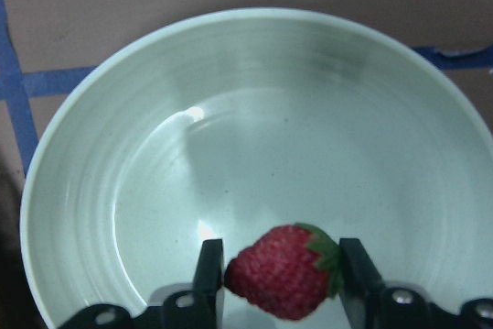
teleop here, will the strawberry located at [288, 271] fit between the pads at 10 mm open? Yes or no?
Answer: No.
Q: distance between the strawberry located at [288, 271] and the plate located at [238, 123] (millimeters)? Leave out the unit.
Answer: 66
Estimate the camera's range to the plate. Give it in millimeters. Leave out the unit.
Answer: 174
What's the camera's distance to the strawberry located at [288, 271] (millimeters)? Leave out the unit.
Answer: 134
